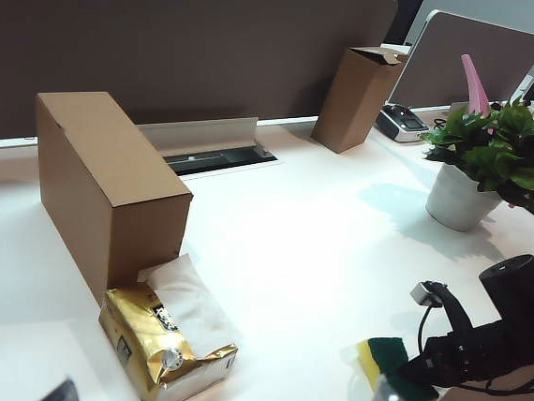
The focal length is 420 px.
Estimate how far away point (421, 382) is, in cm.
55.1
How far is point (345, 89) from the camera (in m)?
1.04
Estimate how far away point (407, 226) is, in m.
0.93
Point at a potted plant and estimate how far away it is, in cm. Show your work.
Location: (482, 164)
Endpoints: (439, 129), (531, 203)
Size in the image = √((531 − 439)² + (203 − 129)²) = 118 px
True size ≈ 23.7 cm
Distance from the camera = focal length × true size ÷ size in the image = 420 × 23.7 ÷ 118 = 84.4 cm
